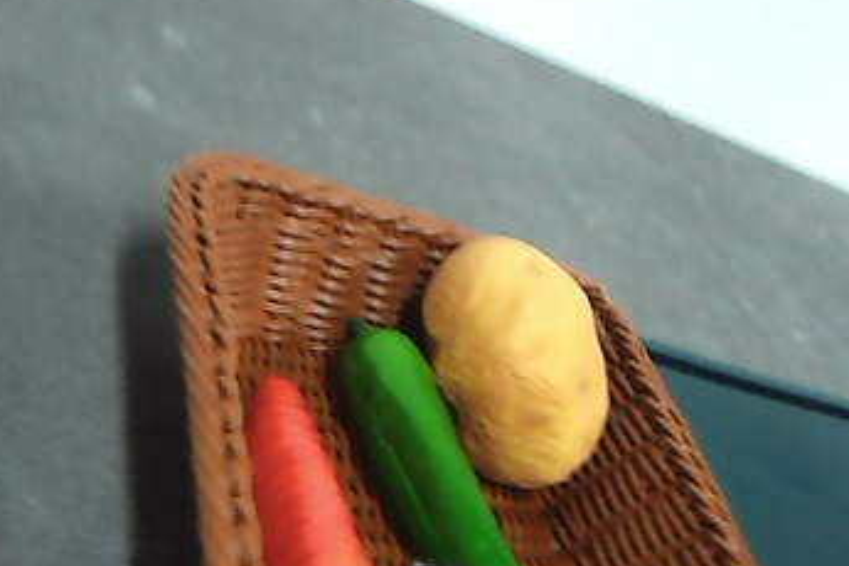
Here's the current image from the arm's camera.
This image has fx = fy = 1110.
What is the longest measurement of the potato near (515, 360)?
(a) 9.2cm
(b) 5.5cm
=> (a)
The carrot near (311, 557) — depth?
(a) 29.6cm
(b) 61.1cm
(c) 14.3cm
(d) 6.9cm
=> (a)
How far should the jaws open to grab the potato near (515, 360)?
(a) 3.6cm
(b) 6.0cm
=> (b)
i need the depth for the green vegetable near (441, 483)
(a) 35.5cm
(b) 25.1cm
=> (a)
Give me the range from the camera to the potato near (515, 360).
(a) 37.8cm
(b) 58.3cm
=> (a)
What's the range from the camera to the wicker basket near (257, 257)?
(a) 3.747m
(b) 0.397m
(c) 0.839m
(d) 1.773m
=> (b)
